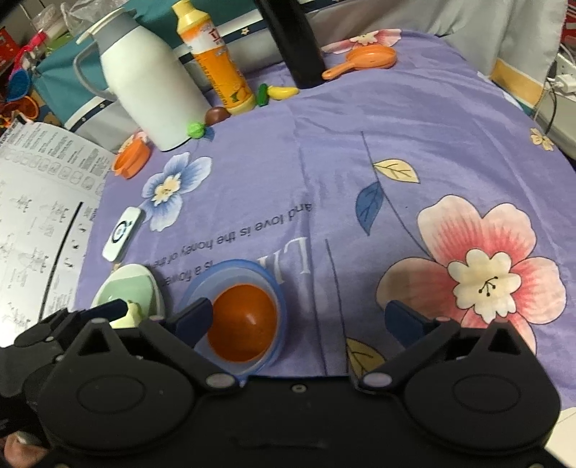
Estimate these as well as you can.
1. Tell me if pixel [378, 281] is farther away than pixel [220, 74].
Nope.
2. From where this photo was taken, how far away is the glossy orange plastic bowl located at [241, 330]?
20.3 cm.
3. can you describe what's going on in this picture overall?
a black gripper is reaching in from the bottom over a purple cloth printed with big flowers and leaves. there are bowls near its left finger, and a white pitcher, an orange bottle and some small toy-like items toward the back. a sheet of printed paper lies off to the left.
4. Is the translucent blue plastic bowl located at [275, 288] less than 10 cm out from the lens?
Nope.
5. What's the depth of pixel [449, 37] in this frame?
38.0 cm.
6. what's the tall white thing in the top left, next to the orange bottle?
it's a white pitcher with a grey band near the top and a handle.
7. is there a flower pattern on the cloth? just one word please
yes
